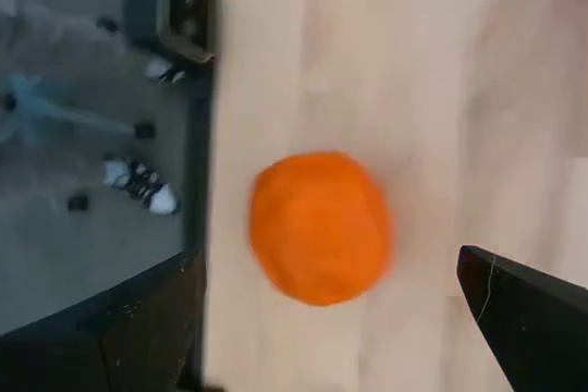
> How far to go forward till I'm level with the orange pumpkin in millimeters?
36
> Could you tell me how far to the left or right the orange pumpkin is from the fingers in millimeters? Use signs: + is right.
-4
